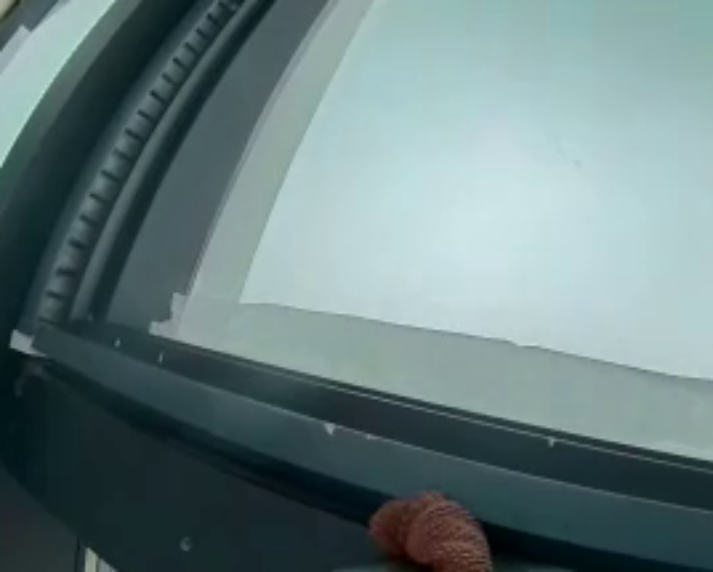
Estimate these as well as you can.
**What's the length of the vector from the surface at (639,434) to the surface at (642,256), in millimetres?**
Approximately 89mm

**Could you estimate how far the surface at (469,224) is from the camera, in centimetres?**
Approximately 21cm

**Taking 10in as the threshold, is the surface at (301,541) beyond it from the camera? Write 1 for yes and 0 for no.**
0

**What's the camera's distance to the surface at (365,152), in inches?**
Approximately 11in

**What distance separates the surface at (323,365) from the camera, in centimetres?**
Approximately 22cm

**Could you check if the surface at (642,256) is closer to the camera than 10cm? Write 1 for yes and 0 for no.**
0

